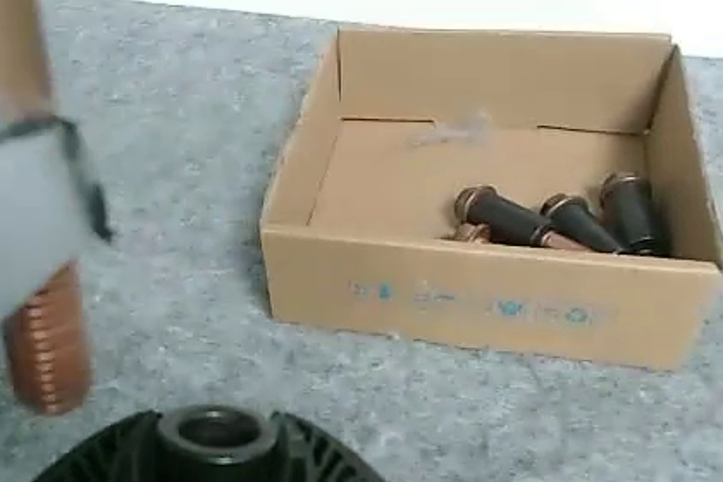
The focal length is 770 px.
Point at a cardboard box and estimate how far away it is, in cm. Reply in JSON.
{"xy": [575, 105], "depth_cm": 36.4}
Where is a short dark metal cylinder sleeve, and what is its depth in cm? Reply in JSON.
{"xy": [212, 451], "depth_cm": 11.1}
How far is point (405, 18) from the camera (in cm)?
47.7
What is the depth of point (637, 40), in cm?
33.6
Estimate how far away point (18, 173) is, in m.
0.095
